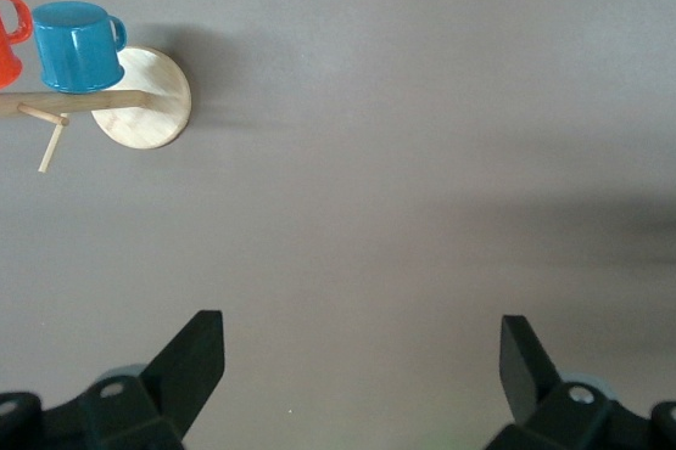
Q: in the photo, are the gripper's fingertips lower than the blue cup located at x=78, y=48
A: Yes.
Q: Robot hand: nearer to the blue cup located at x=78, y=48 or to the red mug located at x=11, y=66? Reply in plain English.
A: The red mug, it's closer.
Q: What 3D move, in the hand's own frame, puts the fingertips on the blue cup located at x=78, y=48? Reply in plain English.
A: You'd move 29.1 cm to the left, 14.7 cm up and 29.8 cm forward.
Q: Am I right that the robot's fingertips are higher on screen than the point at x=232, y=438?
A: Yes.
